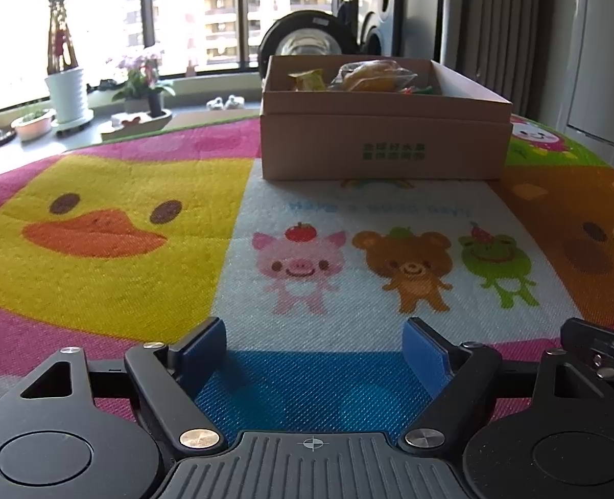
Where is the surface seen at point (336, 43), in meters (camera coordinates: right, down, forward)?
(0.140, -0.985, 1.646)

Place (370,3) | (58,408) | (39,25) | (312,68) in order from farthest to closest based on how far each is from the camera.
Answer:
1. (39,25)
2. (370,3)
3. (312,68)
4. (58,408)

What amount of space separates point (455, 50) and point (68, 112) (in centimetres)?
236.8

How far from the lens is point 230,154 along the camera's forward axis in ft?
1.06

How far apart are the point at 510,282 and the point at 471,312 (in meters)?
0.04

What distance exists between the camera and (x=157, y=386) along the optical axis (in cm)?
7.9

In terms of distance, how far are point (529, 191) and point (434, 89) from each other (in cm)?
18.2

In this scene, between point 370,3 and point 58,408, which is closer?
point 58,408

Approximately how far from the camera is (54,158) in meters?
0.30

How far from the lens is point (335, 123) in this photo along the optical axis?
0.25 metres

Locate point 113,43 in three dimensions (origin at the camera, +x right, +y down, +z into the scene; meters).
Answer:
(-1.413, -1.475, 2.215)

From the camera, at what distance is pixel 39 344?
0.14m

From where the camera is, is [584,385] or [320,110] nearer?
[584,385]

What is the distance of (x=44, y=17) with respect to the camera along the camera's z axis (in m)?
1.85

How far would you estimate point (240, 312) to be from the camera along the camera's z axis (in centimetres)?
17.5

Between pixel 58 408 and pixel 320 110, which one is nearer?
pixel 58 408

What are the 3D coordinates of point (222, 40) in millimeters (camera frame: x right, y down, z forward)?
(-604, -1474, 2374)

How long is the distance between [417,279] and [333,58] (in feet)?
0.88

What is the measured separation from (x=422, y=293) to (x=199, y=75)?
276.4cm

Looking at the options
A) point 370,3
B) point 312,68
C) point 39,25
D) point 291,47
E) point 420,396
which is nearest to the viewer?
point 420,396

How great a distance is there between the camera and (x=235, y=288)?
18.8 cm

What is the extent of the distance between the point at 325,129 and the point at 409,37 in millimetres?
1070

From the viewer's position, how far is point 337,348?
15.7 cm
